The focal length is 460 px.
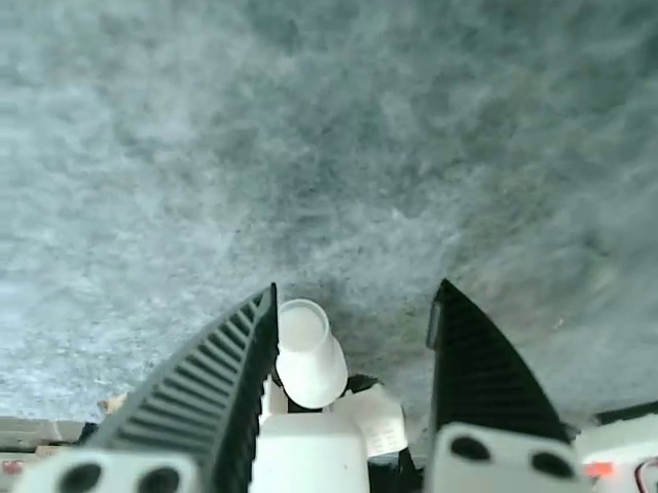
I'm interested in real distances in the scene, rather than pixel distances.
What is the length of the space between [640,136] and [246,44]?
7.8cm

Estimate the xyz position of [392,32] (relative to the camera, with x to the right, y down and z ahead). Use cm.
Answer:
(1.1, -3.6, 7.7)

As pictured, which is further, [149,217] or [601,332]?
[601,332]

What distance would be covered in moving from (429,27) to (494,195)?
0.043 m

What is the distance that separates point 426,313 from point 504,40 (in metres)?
0.086

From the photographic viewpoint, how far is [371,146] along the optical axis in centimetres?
9.5

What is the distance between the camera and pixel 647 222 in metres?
0.110

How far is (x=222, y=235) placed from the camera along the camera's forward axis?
0.116 metres

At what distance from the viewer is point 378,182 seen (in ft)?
0.335

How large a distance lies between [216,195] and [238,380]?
0.041 m

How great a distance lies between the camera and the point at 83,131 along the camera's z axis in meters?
0.092

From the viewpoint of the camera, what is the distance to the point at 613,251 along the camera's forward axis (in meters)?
0.119

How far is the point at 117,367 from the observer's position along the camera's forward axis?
0.173m

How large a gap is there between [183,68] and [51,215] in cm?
5.4

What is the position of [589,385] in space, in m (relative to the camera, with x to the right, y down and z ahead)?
(0.106, 0.056, 0.189)

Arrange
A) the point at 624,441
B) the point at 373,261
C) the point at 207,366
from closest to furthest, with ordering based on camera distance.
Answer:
the point at 207,366 → the point at 373,261 → the point at 624,441

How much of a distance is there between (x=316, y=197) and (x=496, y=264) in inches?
2.11

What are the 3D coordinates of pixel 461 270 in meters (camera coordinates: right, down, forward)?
(0.036, 0.006, 0.127)

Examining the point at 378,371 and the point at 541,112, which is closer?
the point at 541,112

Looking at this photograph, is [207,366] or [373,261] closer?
[207,366]

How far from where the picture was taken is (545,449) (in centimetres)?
7.5

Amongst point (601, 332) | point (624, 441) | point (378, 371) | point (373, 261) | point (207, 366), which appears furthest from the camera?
point (624, 441)

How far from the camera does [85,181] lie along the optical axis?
102mm
